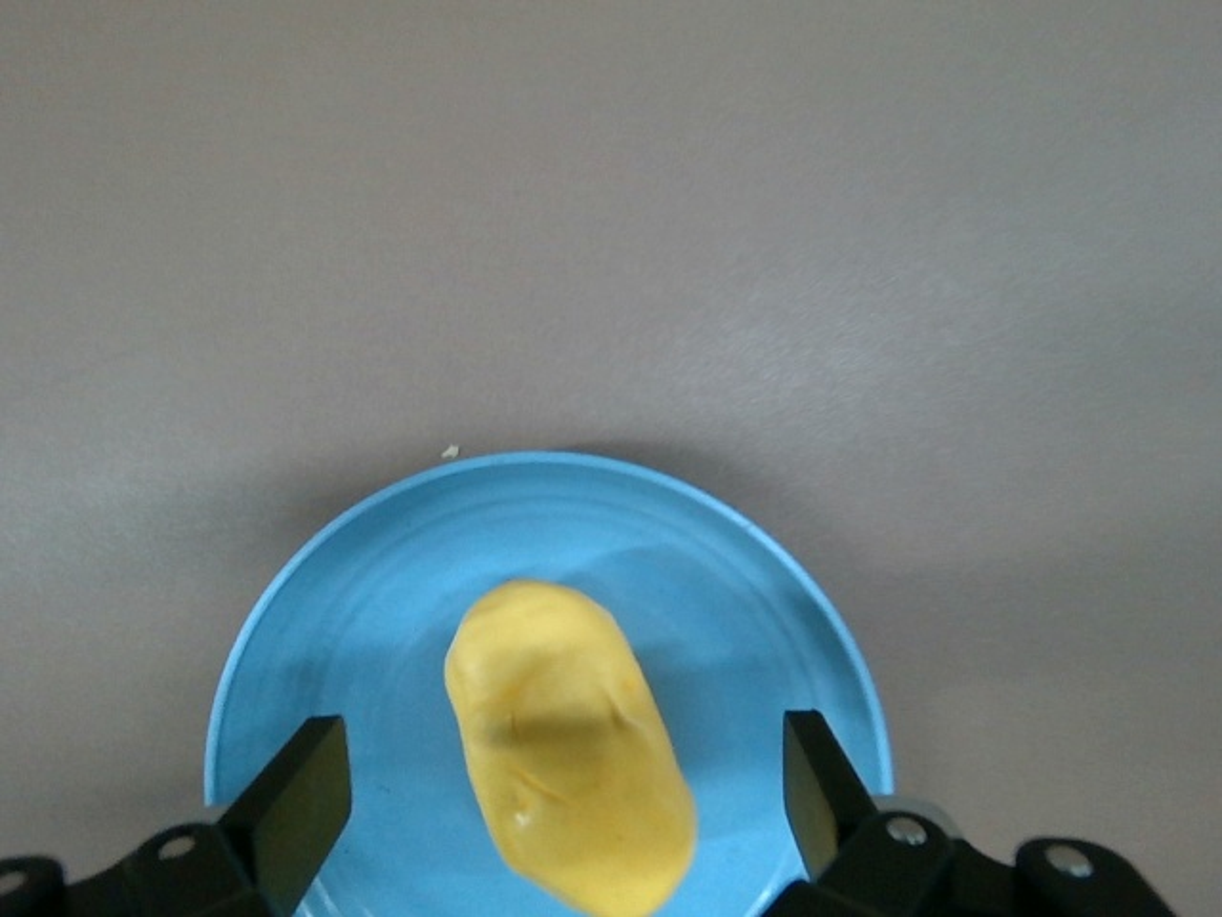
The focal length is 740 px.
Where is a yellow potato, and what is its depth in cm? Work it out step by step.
Location: (587, 807)
Edge pixels: (474, 789), (659, 716)
Span in the image = √((659 − 474)² + (789 − 716)²) = 199 px
True span ≈ 5.1 cm
Distance = focal length × true span / span in the image = 740 × 5.1 / 199 = 19.0 cm
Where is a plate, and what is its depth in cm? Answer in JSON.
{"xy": [736, 639], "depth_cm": 22.3}
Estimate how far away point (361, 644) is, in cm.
22.7
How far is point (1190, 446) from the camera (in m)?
0.221
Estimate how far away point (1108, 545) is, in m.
0.223
